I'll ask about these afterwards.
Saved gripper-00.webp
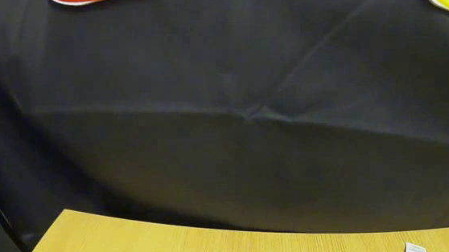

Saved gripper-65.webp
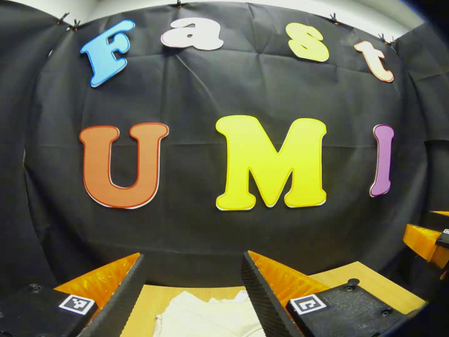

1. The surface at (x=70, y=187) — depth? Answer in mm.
approximately 504 millimeters
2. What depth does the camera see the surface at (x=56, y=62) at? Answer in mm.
approximately 481 millimeters
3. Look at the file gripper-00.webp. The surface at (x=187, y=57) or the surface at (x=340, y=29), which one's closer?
the surface at (x=340, y=29)
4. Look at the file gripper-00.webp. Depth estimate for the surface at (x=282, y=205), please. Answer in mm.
approximately 299 millimeters
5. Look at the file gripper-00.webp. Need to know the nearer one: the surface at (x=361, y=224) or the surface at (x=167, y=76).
the surface at (x=167, y=76)
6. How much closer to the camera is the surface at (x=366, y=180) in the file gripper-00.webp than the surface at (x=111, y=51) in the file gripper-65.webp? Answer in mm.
248 millimeters
